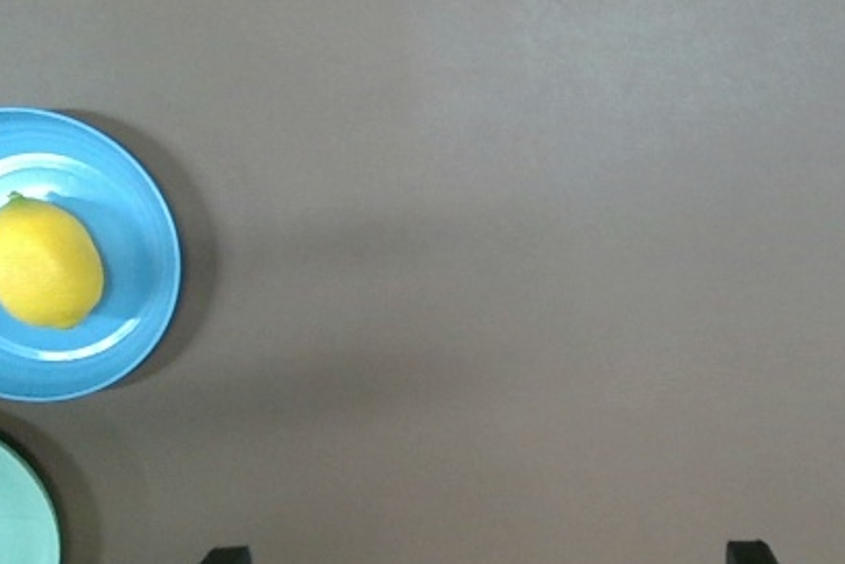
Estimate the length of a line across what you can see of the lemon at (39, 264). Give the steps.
Real size ≈ 6.6 cm
Edge pixels: (1, 303), (80, 224)
Apparent size = √((80 - 1)² + (303 - 224)²) = 112 px
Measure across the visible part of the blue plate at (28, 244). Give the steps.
Real size ≈ 19.7 cm
Edge pixels: (28, 108), (28, 399)
Apparent size = 399 - 108 = 291 px
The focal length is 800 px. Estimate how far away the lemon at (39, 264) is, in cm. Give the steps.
Distance = focal length × real size / apparent size = 800 × 6.6 / 112 = 47.1 cm
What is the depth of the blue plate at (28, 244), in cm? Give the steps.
Distance = focal length × real size / apparent size = 800 × 19.7 / 291 = 54.2 cm
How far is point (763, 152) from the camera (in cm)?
57.0
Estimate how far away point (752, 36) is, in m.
0.556
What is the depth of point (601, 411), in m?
0.594
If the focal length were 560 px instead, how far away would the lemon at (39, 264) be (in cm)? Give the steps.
Distance = focal length × real size / apparent size = 560 × 6.6 / 112 = 33.0 cm
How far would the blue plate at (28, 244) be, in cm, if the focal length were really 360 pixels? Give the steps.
Distance = focal length × real size / apparent size = 360 × 19.7 / 291 = 24.4 cm
